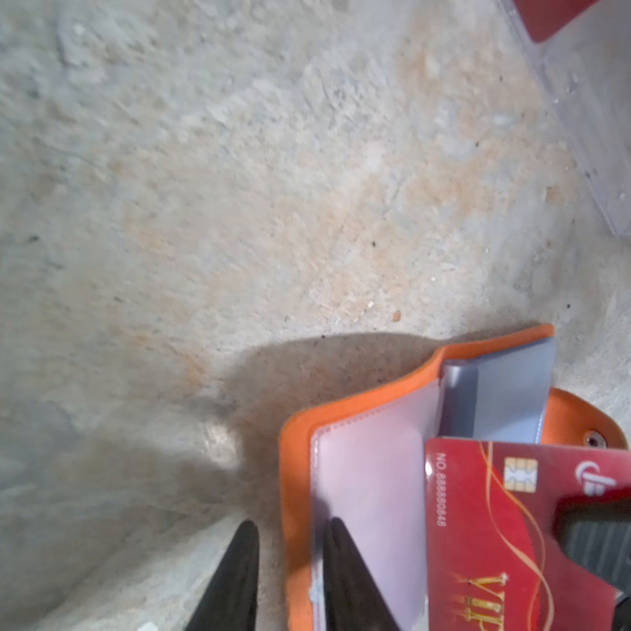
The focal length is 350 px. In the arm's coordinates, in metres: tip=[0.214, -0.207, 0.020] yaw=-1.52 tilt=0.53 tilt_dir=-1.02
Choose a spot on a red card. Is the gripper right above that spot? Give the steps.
Red card: at (497, 519)
Where the gripper would land: (285, 540)
Offset right in the picture: about 0.070 m
Offset up in the picture: about -0.010 m (as if seen from straight overhead; perspective puts the point's pixel above the landing spot)
Picture right, in the arm's axes = (cos(yaw), sin(yaw)) = (cos(-1.52), sin(-1.52)) = (0.051, -0.999)
Picture up, in the arm's axes = (-sin(yaw), cos(yaw)) = (0.999, 0.051)
Move = offset right * picture right + offset up * picture up = 0.070 * (0.051, -0.999) + (-0.010) * (0.999, 0.051) = (-0.006, -0.070) m
Goal = tip + move = (0.214, -0.207) + (-0.006, -0.070) = (0.208, -0.277) m
Length of the move = sqrt((-0.006)^2 + (-0.070)^2) = 0.070 m
Lined up (within 0.02 m)? 0.070 >= 0.02, so no
